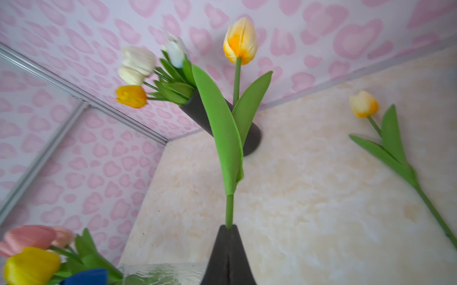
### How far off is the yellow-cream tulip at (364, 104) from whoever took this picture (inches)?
10.6 in

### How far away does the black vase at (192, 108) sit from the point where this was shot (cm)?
32.3 cm

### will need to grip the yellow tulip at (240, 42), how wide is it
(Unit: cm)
3.1 cm

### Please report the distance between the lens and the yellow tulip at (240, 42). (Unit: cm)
14.3 cm

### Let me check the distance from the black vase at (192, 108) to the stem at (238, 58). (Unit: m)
0.194 m

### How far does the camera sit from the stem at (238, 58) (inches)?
5.8 in

